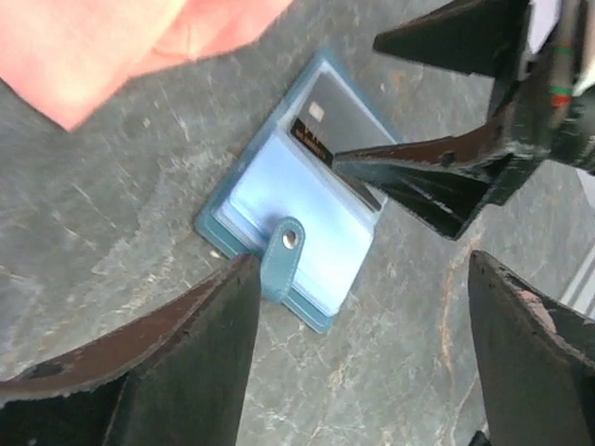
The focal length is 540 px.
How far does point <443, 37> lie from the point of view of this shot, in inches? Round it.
around 12 inches

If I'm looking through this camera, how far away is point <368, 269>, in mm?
around 359 millimeters

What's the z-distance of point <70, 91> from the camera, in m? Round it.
around 0.25 meters

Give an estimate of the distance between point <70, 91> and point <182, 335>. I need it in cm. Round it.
around 19 centimeters

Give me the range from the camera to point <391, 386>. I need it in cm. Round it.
around 36 centimeters

